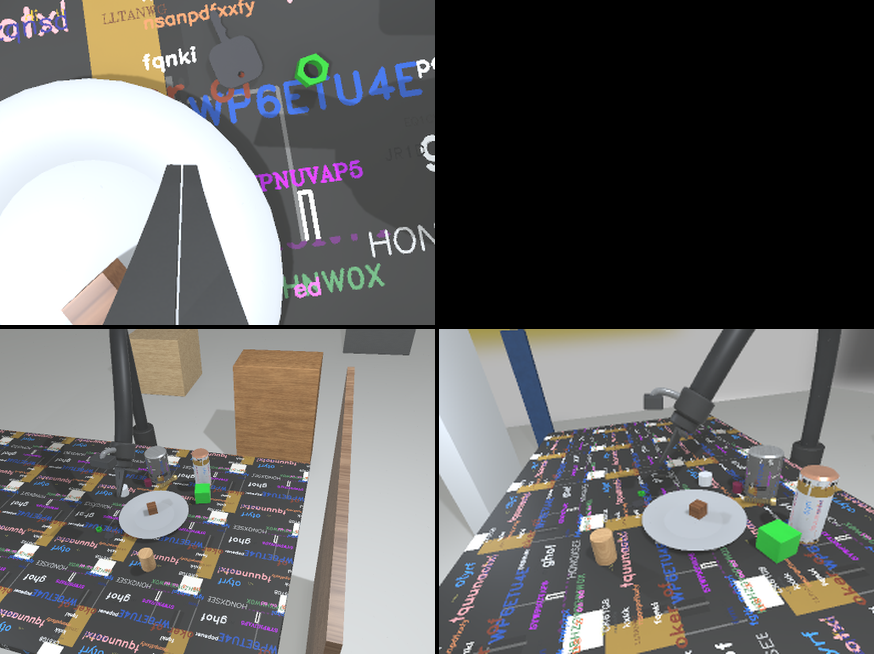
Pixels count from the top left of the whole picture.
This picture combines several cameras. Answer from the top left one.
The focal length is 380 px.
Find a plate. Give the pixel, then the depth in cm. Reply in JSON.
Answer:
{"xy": [59, 228], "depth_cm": 21.8}

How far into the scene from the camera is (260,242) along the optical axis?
0.208 meters

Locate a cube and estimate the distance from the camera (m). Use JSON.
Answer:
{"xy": [95, 302], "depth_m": 0.191}

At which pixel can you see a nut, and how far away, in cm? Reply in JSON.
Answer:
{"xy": [314, 62], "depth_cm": 21.5}

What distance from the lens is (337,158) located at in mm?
221

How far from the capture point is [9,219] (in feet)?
0.714

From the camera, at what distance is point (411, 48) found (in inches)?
8.67

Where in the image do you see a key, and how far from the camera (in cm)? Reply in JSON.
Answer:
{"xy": [233, 57], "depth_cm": 21.7}

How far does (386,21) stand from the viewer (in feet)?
0.722

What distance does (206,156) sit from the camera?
0.208m

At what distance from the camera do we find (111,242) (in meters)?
0.218

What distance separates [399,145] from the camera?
0.221 metres

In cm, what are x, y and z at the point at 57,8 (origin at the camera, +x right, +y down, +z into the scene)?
(-10.0, -9.5, 21.9)

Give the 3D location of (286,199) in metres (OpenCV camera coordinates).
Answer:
(0.039, 0.021, 0.222)
